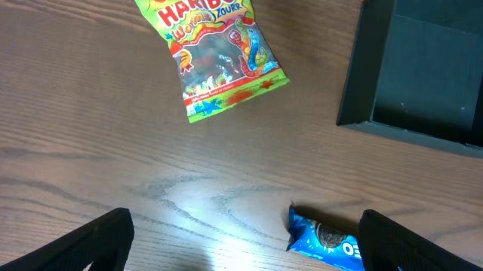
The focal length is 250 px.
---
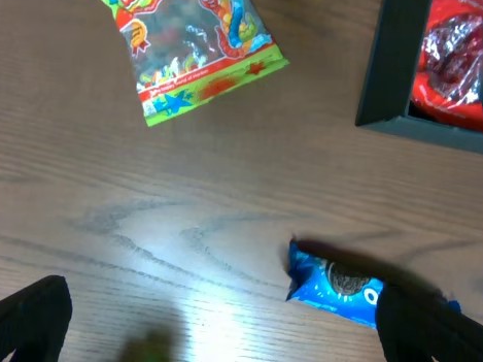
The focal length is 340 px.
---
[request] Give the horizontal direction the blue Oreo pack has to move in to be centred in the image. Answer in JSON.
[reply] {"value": "left"}
